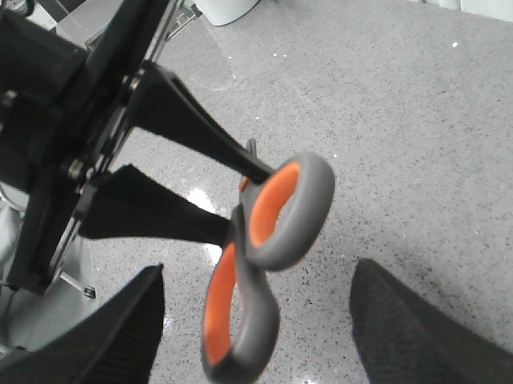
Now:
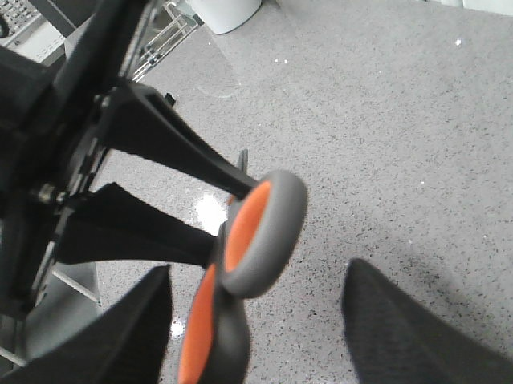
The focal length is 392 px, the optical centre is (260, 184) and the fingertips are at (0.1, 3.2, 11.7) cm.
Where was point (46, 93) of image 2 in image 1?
[79, 71]
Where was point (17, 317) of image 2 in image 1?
[35, 290]
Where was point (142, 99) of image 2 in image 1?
[169, 82]
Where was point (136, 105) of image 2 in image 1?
[164, 87]
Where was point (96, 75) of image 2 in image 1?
[125, 57]
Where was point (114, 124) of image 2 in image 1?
[141, 105]
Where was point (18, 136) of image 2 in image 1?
[53, 112]
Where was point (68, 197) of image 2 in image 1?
[94, 173]
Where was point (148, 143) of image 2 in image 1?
[172, 124]
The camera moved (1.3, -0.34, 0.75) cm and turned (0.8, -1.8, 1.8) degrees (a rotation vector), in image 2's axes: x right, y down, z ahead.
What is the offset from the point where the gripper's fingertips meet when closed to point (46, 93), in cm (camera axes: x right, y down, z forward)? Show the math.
In image 1: (79, 71)
Lens distortion: small
With the camera's turn undone = (79, 71) rotated by (-0.8, 1.8, -1.8) degrees = (91, 84)
Shift in x = 91 - 46 = 45 px
Pixels from centre = 91 - 260 = -169 px
Depth = (focal length × move right - pixels from centre × move ahead) / shift = (392 × 1.3 - (-169) × 0.75) / 45 = (509.6 - (-126.75)) / 45 = 636.35 / 45 = 14.1 cm
Right of the camera = (x - centre x) × depth / focal length = (46 - 260) × 14.1 / 392 = -7.7 cm
Down from the camera = (y - centre y) × depth / focal length = (93 - 184) × 14.1 / 392 = -3.3 cm
From the fingertips = (right, down, depth) - fingertips = (-7.7, -3.3, 14.1) - (0.1, 3.2, 11.7) = (-7.8, -6.5, 2.4) cm
Would the fingertips close on that exact spot? no
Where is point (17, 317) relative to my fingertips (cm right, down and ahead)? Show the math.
In image 1: (35, 290)
Lens distortion: small
With the camera's turn undone = (35, 290) rotated by (-0.8, 1.8, -1.8) degrees = (54, 301)
Shift in x = 54 - 17 = 37 px
Pixels from centre = 54 - 260 = -206 px
Depth = (focal length × move right - pixels from centre × move ahead) / shift = (392 × 1.3 - (-206) × 0.75) / 37 = (509.6 - (-154.5)) / 37 = 664.1 / 37 = 17.9 cm
Right of the camera = (x - centre x) × depth / focal length = (17 - 260) × 17.9 / 392 = -11.1 cm
Down from the camera = (y - centre y) × depth / focal length = (317 - 184) × 17.9 / 392 = 6.1 cm
From the fingertips = (right, down, depth) - fingertips = (-11.1, 6.1, 17.9) - (0.1, 3.2, 11.7) = (-11.2, 2.9, 6.2) cm
Would the fingertips close on that exact spot? no
